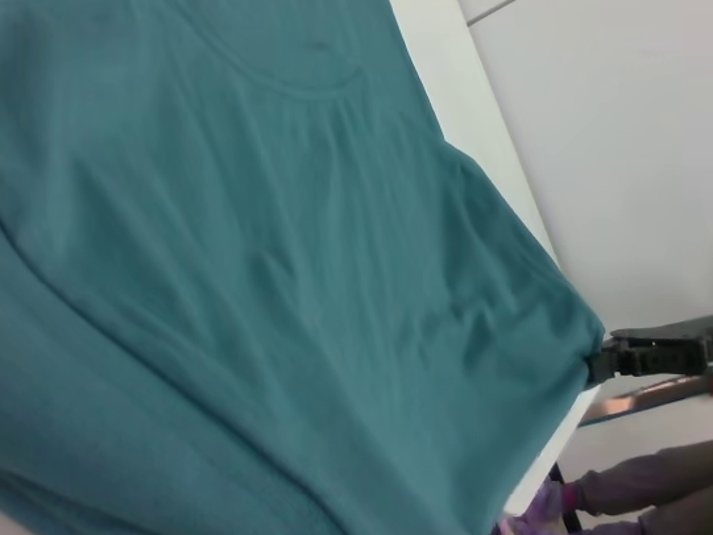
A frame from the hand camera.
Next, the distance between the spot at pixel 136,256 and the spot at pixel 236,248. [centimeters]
I get 6.3 centimeters.

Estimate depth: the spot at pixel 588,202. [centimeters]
The depth is 84.5 centimeters.

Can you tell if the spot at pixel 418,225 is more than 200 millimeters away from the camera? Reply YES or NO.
YES.

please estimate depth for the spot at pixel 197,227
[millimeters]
About 293 millimeters from the camera.

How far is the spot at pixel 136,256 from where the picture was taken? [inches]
About 10.0 inches.

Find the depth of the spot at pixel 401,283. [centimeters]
Maybe 43.9 centimeters.

